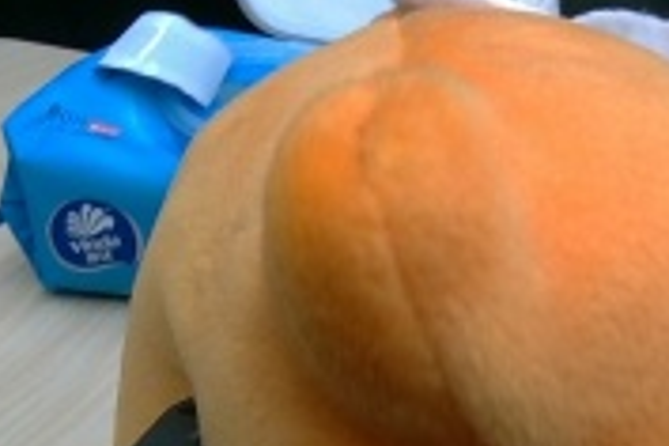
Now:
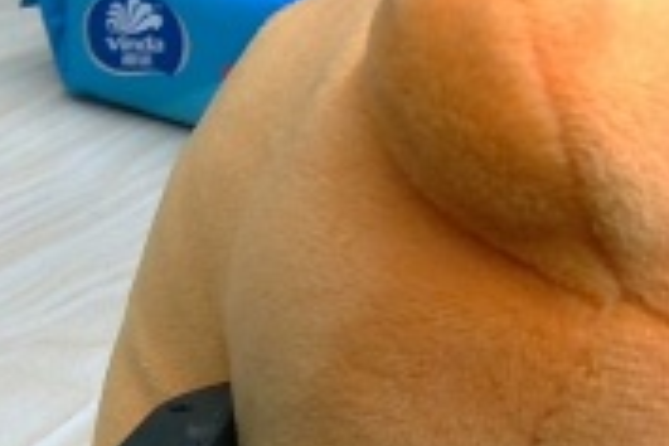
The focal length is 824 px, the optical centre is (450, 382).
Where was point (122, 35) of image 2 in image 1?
[83, 239]
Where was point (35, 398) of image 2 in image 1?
out of view
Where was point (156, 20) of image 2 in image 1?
[109, 221]
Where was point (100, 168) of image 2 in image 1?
[83, 361]
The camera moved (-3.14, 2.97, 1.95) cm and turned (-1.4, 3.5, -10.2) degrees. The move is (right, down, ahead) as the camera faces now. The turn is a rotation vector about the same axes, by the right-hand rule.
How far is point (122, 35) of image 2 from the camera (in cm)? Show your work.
In image 1: (83, 239)
Lens distortion: small
Without the rotation = (83, 239) rotated by (1.4, -3.5, 10.2) degrees = (53, 144)
Shift in y = 144 − 35 = 109 px
Pixels from centre = 144 − 382 = -238 px
Depth = (focal length × move down − pixels from centre × move ahead) / shift = (824 × 2.97 − (-238) × 1.95) / 109 = (2447.28 − (-464.1)) / 109 = 2911.38 / 109 = 26.7 cm
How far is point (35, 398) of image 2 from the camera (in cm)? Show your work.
In image 1: out of view, so can't triangulate
Depth by eye ≈ 19.0 cm
